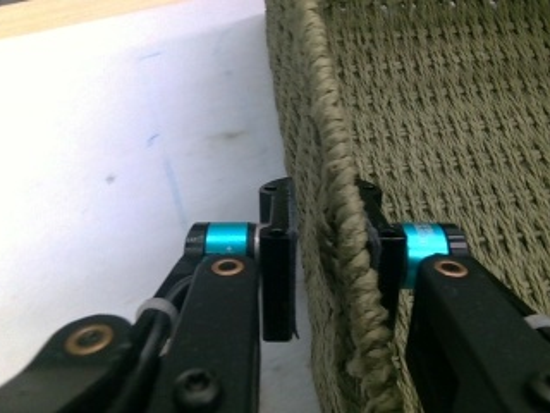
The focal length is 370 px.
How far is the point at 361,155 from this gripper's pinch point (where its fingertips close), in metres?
0.112

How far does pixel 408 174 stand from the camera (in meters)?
0.208

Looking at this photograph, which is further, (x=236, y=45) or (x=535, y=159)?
(x=236, y=45)

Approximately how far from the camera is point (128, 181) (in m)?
0.215

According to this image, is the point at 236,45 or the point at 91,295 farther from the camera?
the point at 236,45

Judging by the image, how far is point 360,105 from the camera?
0.227 meters

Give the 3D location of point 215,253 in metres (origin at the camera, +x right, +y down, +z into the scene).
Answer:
(-0.014, 0.011, 0.088)

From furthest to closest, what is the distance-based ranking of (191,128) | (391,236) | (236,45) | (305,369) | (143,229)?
(236,45) > (191,128) > (143,229) > (305,369) > (391,236)

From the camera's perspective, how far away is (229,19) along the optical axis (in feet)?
0.884

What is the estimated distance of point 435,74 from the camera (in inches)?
9.40

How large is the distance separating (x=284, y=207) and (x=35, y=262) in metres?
0.162

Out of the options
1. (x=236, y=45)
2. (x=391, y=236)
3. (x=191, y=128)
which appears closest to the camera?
(x=391, y=236)

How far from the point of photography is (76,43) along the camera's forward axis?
26.1 cm

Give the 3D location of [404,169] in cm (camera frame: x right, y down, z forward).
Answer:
(7.3, -2.1, 20.8)

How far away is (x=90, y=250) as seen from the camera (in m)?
0.198

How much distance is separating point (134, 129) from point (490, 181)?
21.1 centimetres

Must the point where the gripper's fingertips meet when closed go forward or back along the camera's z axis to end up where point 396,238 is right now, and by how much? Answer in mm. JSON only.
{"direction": "back", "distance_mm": 31}

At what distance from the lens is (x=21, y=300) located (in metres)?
0.188

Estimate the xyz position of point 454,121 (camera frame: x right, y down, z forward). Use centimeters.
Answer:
(10.9, -5.2, 22.3)

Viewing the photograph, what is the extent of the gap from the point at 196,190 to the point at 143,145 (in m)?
0.046

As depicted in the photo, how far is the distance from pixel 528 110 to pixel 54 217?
28.7cm

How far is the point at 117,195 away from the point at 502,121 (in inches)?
9.14

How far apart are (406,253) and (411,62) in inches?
8.02

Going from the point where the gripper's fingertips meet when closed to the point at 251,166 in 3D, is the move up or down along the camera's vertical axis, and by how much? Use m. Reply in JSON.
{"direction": "up", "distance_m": 0.031}

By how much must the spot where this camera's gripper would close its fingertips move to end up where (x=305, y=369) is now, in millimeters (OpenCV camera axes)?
(2, 68, 59)

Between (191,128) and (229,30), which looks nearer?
(191,128)

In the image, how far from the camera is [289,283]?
3.52 inches
